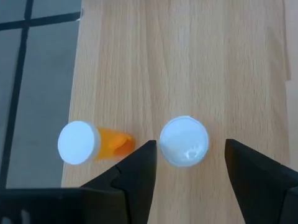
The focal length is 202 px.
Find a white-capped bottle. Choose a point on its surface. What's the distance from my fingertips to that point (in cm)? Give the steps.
Where the fingertips would meet: at (190, 149), depth: about 11.0 cm
White-capped bottle: at (184, 142), depth: about 10.3 cm
Forward = object depth - fingertip depth = 10.3 - 11.0 = -0.7 cm
Right of the fingertips: about -0.4 cm
Down from the fingertips: about -0.4 cm
Distance = sqrt(forward^2 + right^2 + down^2) = sqrt((-0.7)^2 + (-0.4)^2 + (-0.4)^2) = 0.9 cm
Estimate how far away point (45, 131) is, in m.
1.308
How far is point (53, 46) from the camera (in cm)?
140.2
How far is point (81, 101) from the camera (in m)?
0.195
